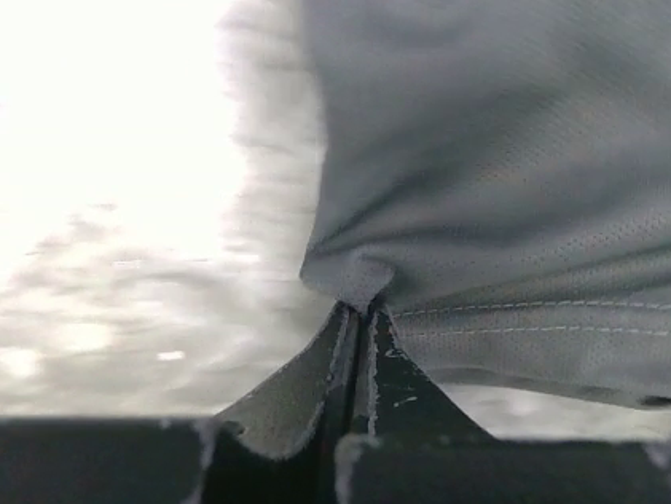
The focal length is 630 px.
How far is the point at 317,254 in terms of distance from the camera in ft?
0.483

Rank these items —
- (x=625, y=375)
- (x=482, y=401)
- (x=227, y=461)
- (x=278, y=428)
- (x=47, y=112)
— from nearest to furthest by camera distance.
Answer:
1. (x=227, y=461)
2. (x=278, y=428)
3. (x=47, y=112)
4. (x=625, y=375)
5. (x=482, y=401)

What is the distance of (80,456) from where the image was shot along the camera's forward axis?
0.034m

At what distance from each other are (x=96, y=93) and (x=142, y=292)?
0.046m

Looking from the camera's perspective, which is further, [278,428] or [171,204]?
[171,204]

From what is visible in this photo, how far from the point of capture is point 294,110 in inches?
5.25

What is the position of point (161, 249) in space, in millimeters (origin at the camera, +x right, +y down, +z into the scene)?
(-39, -1, 145)

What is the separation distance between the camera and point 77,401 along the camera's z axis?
6.38 inches

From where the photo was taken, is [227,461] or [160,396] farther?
[160,396]

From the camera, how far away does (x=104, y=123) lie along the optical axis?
132 mm

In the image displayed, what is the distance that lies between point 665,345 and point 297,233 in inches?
3.69

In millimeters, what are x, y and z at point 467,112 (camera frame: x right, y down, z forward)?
(29, -31, 135)

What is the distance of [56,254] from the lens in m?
0.144

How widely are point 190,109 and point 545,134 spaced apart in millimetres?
77

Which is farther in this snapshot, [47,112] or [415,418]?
[47,112]

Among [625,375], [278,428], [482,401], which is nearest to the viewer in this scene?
[278,428]

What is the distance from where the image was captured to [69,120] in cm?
13.1

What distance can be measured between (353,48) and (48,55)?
0.196ft

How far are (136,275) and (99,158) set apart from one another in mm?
28

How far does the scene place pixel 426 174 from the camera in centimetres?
14.1

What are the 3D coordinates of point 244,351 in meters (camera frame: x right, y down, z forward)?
(-0.022, 0.025, 0.159)

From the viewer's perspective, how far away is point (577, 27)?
0.416 feet
